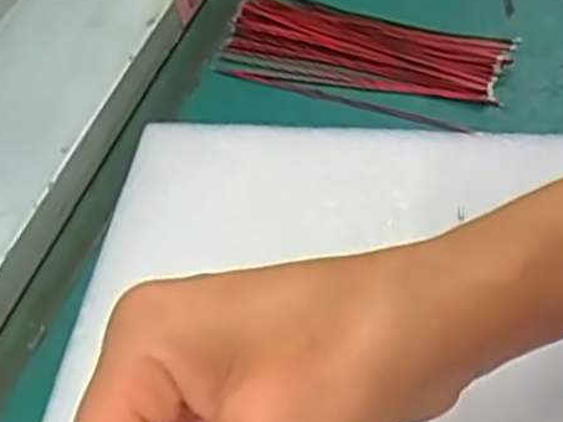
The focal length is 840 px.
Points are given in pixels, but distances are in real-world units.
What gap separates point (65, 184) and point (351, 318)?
21.2 centimetres

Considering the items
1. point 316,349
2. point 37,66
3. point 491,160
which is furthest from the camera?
point 37,66

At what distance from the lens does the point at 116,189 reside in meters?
0.361

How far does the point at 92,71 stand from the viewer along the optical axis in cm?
39.0

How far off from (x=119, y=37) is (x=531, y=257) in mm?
269

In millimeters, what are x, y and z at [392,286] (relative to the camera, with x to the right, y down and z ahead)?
(24, 16, 179)

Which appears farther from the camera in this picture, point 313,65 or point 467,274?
point 313,65

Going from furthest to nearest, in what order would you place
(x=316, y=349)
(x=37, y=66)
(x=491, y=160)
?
(x=37, y=66)
(x=491, y=160)
(x=316, y=349)

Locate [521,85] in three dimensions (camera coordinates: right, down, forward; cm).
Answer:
(11.1, -5.8, 37.9)

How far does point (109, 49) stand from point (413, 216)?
0.168 metres

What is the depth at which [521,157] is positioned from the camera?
0.342 m

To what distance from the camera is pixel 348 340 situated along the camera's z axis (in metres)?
0.170

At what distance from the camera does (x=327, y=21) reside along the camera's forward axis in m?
0.418

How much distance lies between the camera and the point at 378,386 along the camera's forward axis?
0.560ft

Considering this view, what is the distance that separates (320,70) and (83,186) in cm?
12.2

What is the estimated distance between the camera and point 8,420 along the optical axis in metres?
0.306

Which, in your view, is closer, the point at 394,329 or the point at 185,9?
the point at 394,329

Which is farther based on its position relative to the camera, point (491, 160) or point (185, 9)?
point (185, 9)

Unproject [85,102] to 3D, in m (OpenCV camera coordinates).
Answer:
(-0.085, -0.048, 0.377)

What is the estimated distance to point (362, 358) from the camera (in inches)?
6.69

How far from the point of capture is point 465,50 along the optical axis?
15.50 inches

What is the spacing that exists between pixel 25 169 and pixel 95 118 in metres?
0.039

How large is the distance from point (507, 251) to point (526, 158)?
167mm
